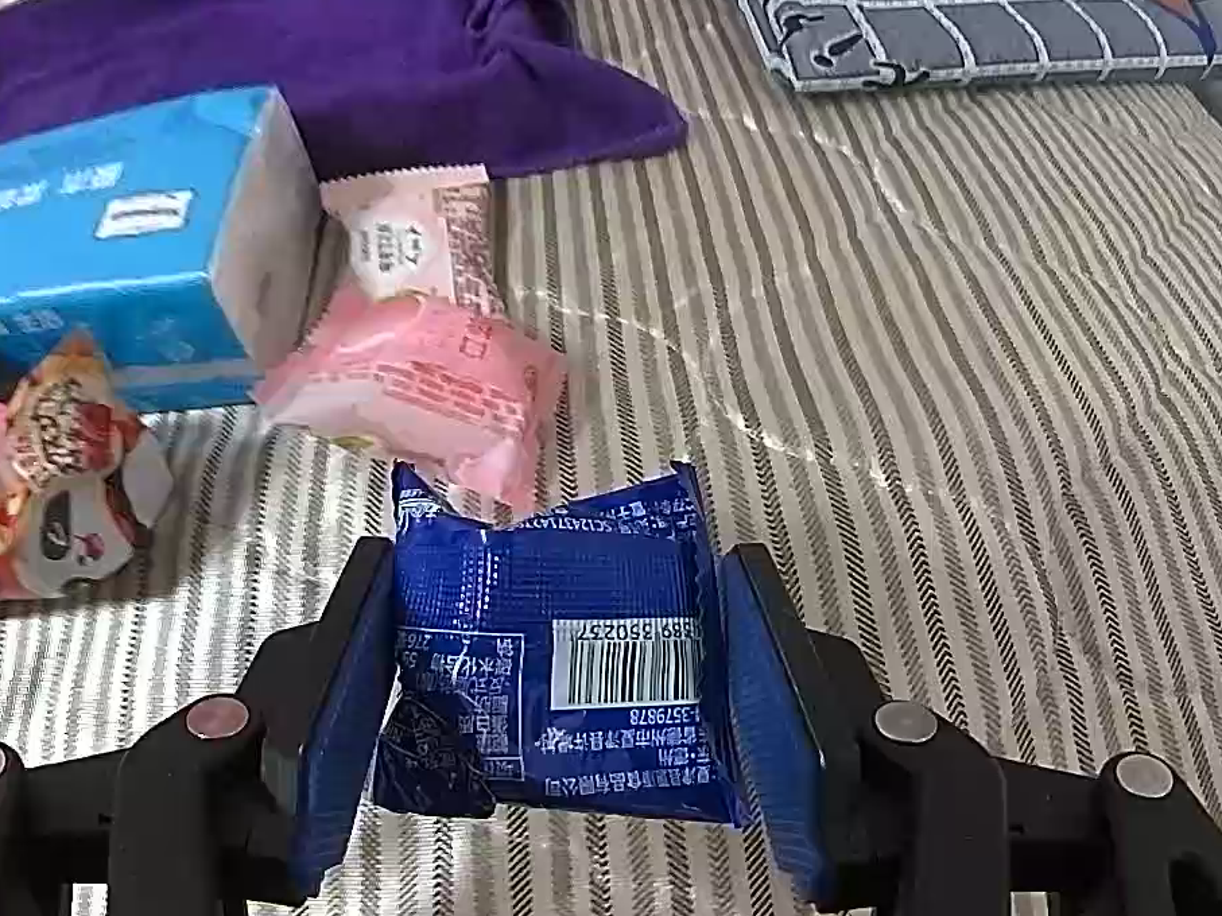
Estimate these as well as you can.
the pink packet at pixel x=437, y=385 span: 0.062 metres
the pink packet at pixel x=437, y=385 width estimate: 0.040 metres
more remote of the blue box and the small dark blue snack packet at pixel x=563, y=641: The blue box
